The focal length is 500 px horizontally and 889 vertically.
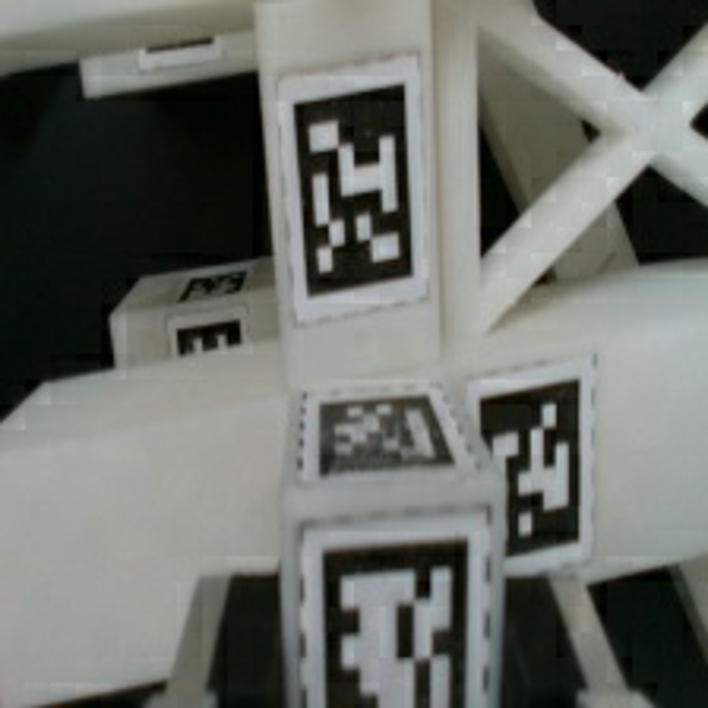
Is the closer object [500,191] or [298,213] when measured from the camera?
[298,213]

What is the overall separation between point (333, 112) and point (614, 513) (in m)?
0.086

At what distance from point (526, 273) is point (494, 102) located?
5.8cm

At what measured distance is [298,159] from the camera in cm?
10.9

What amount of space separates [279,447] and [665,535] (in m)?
0.095

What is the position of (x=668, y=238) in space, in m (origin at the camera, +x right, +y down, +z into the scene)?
(0.115, -0.023, 0.186)

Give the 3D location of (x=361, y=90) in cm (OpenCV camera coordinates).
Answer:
(0.1, -3.1, 10.8)

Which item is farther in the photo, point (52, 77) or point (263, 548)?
point (52, 77)

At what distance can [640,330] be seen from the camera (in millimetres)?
118

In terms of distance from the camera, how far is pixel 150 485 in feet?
0.389

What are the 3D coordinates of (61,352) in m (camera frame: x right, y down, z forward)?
(-0.124, 0.001, 0.209)

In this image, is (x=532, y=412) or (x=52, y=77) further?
(x=52, y=77)

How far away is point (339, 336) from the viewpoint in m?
0.114

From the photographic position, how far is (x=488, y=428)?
111 mm

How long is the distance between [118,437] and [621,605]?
191 millimetres

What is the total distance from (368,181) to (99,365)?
150mm

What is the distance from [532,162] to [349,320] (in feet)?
0.285

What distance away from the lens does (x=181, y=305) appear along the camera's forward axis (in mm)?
175

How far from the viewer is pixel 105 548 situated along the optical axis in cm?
12.0

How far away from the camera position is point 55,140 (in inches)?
7.74

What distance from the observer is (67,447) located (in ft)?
0.383
